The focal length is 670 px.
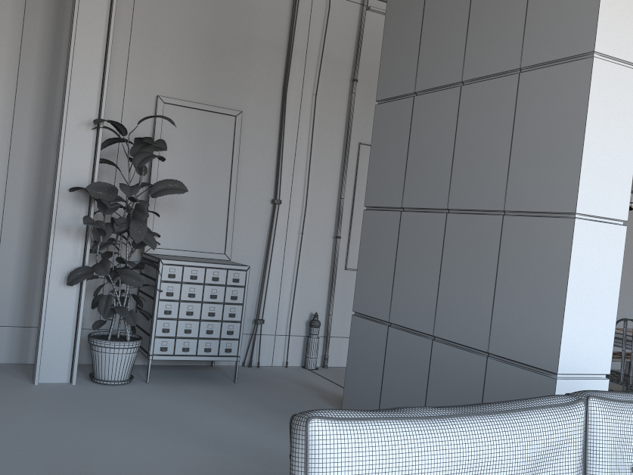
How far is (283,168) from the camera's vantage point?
6.62 metres

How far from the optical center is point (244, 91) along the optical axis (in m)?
6.39

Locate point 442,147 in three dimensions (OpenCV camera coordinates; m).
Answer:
(0.83, -0.59, 4.43)

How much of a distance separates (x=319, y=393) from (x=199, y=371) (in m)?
1.14

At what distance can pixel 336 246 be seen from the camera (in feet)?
22.6

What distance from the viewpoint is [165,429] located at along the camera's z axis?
170 inches

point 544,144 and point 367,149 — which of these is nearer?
point 544,144

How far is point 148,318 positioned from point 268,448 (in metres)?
1.86

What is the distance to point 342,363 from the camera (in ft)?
23.2

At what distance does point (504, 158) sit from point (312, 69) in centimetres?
326

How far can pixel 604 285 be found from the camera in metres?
3.55

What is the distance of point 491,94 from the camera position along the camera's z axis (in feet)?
13.3

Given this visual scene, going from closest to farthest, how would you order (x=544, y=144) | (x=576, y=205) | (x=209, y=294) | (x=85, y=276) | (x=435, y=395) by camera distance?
(x=576, y=205)
(x=544, y=144)
(x=435, y=395)
(x=85, y=276)
(x=209, y=294)

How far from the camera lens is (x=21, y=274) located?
219 inches

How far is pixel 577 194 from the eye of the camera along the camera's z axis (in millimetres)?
3425

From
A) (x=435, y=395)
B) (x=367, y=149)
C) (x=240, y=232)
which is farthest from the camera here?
(x=367, y=149)

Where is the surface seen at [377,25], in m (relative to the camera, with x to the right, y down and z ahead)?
(0.63, -2.22, 7.03)

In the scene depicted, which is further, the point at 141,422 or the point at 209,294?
the point at 209,294

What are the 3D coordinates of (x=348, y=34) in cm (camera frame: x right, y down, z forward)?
(32, -208, 687)

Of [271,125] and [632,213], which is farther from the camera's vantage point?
[632,213]

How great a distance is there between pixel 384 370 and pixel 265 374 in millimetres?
1842

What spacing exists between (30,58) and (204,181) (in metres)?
1.78

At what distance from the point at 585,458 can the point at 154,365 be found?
460 centimetres
